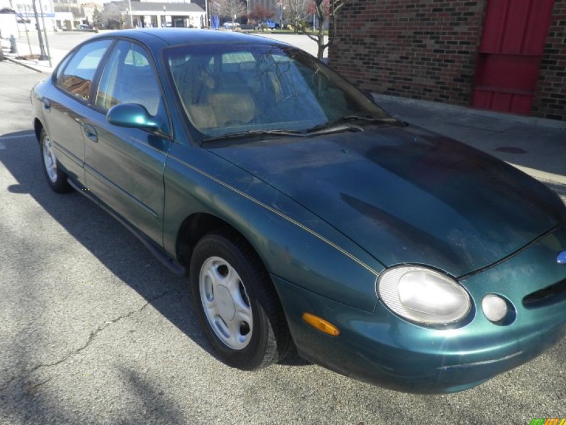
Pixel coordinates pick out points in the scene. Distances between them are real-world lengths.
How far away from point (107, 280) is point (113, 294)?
0.67ft

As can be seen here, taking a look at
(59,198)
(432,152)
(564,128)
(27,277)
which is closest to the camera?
(432,152)

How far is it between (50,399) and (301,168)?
5.33 ft

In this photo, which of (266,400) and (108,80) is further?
(108,80)

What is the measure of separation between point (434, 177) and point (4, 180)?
16.3ft

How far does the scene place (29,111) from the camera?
9.45 metres

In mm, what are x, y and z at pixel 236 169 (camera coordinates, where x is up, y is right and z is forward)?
(213, -233, 2337)

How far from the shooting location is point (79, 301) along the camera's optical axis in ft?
9.94

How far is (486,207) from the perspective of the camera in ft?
7.31

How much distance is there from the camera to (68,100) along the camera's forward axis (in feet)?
12.9

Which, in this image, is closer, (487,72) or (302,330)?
(302,330)

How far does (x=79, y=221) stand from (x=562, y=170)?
510cm

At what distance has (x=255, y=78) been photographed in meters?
3.09

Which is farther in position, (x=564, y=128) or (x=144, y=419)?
(x=564, y=128)

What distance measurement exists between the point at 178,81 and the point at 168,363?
162 centimetres

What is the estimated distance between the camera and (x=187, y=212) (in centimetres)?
252

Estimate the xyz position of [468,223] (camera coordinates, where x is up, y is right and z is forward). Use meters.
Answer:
(-0.05, 0.81, 2.08)

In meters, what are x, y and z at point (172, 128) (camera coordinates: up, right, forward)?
(0.48, -0.63, 2.68)

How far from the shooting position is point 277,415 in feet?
7.09

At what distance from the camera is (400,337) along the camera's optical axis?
1.75m

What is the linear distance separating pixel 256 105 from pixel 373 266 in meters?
1.49

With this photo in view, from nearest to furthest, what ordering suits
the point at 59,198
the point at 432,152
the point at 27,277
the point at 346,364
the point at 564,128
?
the point at 346,364 → the point at 432,152 → the point at 27,277 → the point at 59,198 → the point at 564,128

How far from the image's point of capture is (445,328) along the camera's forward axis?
177 cm
